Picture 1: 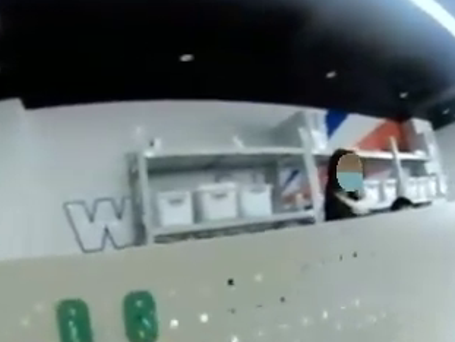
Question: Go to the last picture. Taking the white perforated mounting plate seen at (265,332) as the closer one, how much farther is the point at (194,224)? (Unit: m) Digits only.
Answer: 1.92

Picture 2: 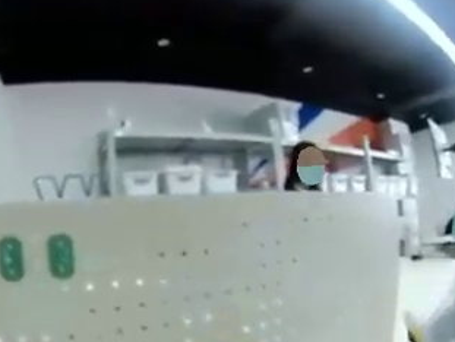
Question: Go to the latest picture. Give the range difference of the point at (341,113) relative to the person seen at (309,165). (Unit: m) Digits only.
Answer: 2.68

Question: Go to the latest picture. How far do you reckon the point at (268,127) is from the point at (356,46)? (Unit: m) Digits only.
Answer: 1.38

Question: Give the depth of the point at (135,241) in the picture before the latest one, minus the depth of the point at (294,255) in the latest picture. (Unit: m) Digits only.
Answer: 2.18

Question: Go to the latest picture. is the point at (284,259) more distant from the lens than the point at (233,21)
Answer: no

